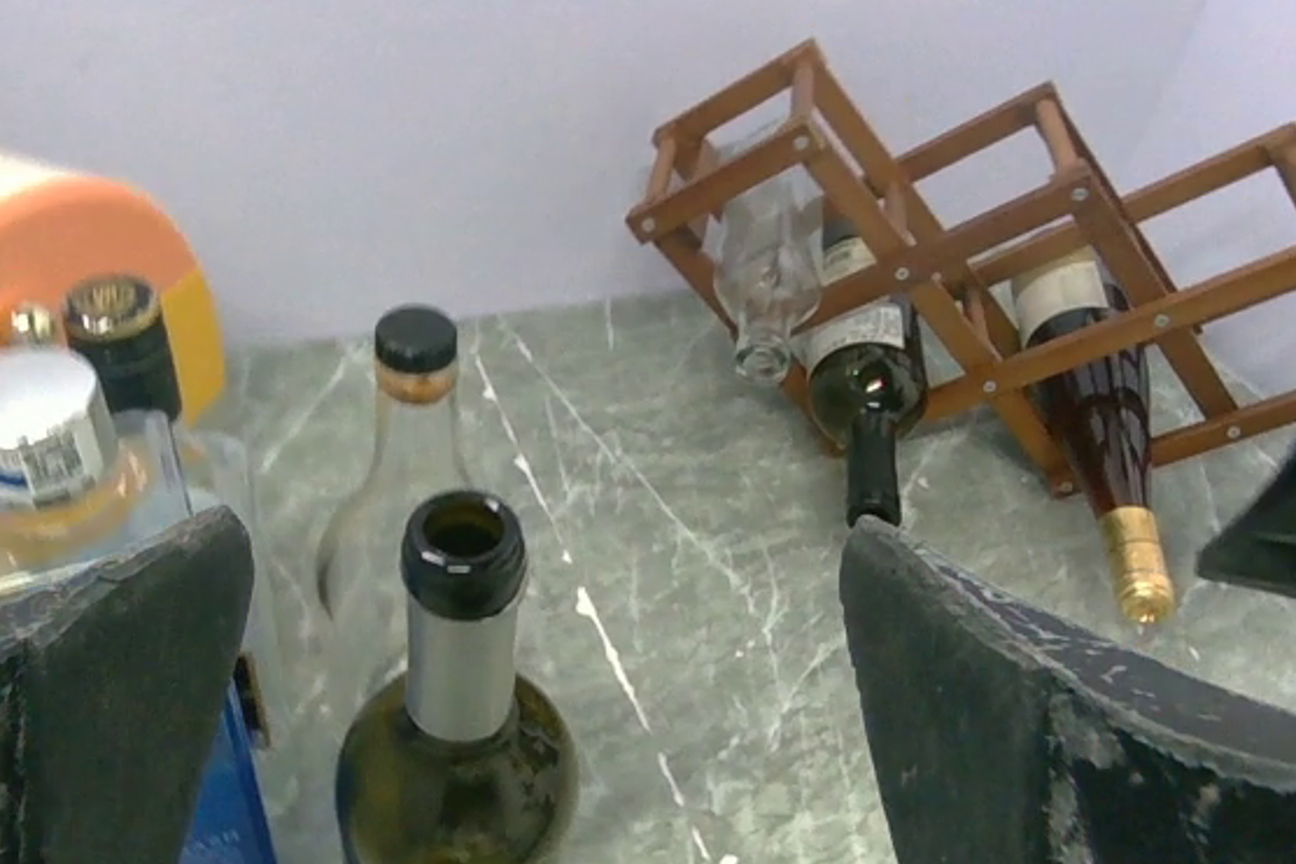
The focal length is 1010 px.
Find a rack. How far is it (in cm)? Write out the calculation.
Pixel: (679, 192)
Endpoints: (1013, 435), (1068, 116)
Span in pixels = √((1068 − 1013)² + (435 − 116)²) = 324 px
Actual span ≈ 20.4 cm
Distance = focal length × actual span / span in pixels = 1010 × 20.4 / 324 = 63.6 cm
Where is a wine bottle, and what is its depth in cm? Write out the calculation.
Pixel: (460, 772)
Endpoints: (353, 724), (562, 724)
Span in pixels = 562 − 353 = 209 px
Actual span ≈ 6.2 cm
Distance = focal length × actual span / span in pixels = 1010 × 6.2 / 209 = 30.0 cm
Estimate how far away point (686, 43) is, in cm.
70.5
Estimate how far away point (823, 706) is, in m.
0.547
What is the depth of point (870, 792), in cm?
51.1
